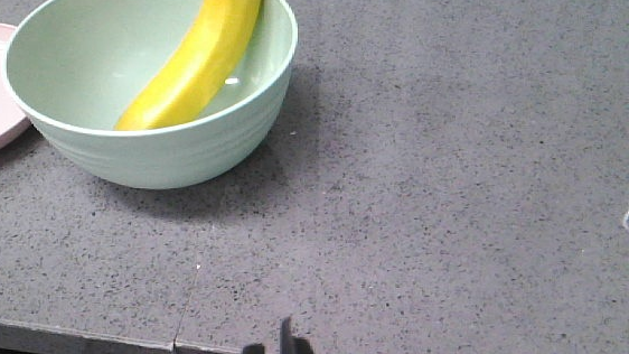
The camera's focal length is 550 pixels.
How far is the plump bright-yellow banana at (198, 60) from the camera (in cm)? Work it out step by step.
Actual span ≈ 4.1 cm
Edge pixels: (178, 47), (226, 78)
Span in the image = √((226 - 178)² + (78 - 47)²) = 57 px
Distance = focal length × actual span / span in the image = 550 × 4.1 / 57 = 39.6 cm
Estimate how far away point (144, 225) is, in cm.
39.6
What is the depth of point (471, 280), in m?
0.36
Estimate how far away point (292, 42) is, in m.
0.36
